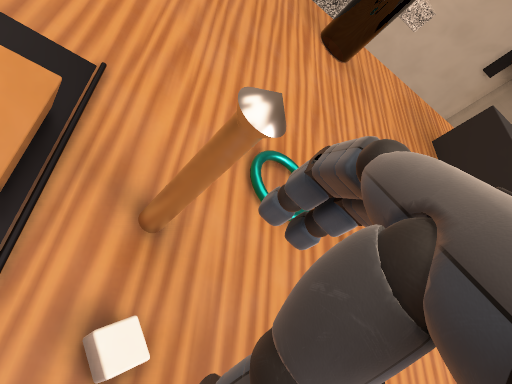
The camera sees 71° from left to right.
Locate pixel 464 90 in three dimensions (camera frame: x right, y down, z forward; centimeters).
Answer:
(257.4, -125.3, 440.1)

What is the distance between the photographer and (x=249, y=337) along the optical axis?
282 millimetres

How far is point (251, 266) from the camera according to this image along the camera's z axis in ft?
1.041

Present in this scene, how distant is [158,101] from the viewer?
13.47 inches

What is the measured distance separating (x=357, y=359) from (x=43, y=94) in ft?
0.797

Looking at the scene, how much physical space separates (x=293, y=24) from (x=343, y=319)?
2.193 ft

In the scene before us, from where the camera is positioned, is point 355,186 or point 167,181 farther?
point 167,181

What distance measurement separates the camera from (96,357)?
0.641 ft

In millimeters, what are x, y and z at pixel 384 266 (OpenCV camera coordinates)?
(25, 14, 69)

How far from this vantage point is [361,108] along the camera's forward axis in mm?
662

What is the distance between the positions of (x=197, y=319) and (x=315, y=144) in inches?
12.07

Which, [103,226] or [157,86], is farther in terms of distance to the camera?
[157,86]

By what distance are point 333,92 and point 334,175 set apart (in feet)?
1.720

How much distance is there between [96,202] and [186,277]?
0.282 ft

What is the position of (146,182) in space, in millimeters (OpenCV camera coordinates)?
(-89, -8, 290)

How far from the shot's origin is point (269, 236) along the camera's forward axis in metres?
0.350

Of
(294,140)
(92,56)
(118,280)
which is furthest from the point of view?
(294,140)

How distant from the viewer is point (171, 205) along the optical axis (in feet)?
0.788

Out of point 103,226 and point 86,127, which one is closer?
point 103,226

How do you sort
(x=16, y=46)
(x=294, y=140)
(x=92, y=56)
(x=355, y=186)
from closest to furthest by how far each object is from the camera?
1. (x=355, y=186)
2. (x=16, y=46)
3. (x=92, y=56)
4. (x=294, y=140)

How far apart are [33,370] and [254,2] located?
1.907 feet

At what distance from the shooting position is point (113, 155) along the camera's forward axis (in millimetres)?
283

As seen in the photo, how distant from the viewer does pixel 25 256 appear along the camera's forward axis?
212 mm
